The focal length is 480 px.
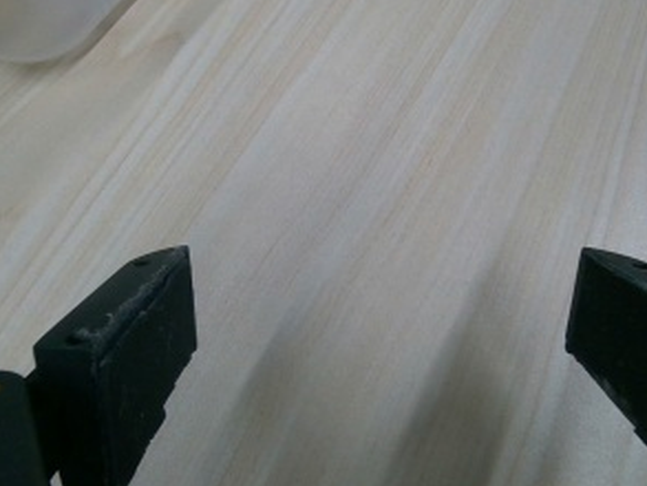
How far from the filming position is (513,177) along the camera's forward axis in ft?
0.470

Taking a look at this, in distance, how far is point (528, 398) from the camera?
0.118 m

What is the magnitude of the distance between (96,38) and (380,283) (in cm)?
13.5

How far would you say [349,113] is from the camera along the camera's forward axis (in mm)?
156

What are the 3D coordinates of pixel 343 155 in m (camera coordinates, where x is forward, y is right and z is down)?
(0.150, 0.006, -0.027)

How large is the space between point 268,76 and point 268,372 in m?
0.098

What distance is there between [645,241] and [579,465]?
0.065m

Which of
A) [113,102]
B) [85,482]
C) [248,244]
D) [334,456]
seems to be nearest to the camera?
[85,482]

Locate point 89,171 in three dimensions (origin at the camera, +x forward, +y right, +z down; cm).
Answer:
(15.2, -7.3, -2.2)

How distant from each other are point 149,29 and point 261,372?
0.130 metres

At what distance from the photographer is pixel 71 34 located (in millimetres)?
161

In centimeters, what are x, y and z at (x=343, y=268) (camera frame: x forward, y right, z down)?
(13.5, 0.6, 0.7)

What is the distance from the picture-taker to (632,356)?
0.257 feet

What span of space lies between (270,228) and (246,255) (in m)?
0.011

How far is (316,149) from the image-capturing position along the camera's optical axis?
0.496ft

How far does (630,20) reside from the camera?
0.165 m

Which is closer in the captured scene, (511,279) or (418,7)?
(511,279)

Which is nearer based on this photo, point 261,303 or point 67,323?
point 67,323

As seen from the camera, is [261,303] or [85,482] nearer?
[85,482]

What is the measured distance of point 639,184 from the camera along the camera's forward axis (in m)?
0.140

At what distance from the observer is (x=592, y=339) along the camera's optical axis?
88 millimetres

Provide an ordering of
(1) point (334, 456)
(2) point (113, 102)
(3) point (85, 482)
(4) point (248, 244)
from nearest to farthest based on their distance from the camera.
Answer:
(3) point (85, 482)
(1) point (334, 456)
(4) point (248, 244)
(2) point (113, 102)

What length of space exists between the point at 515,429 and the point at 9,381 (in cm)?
10.6
